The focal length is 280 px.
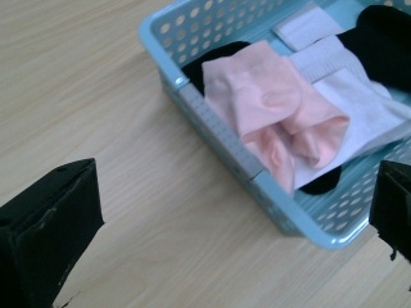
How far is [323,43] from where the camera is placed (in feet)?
0.935

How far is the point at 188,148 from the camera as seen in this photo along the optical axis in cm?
26.8

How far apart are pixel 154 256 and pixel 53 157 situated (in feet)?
0.426

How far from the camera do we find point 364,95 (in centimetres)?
26.0

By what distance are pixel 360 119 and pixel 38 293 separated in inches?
10.96

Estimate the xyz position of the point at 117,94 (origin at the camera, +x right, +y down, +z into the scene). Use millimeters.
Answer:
(-89, -60, 283)

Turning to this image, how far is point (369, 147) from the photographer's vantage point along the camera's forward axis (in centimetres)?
26.0

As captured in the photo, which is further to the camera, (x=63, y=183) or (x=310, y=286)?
(x=310, y=286)

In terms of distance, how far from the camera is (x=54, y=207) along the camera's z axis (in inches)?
2.63

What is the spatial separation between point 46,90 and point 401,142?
34.8cm

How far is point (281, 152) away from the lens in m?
0.240

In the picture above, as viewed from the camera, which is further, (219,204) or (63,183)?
(219,204)

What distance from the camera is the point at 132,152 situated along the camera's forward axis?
0.865 feet

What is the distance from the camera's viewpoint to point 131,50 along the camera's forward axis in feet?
0.991

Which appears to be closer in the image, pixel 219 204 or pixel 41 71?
pixel 219 204

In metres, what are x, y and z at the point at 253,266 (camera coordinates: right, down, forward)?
(0.041, 0.095, 0.235)

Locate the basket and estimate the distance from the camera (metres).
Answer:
[220, 131], 0.185 metres

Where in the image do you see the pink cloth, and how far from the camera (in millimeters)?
[271, 112], 230 millimeters

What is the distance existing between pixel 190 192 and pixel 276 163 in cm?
8.1
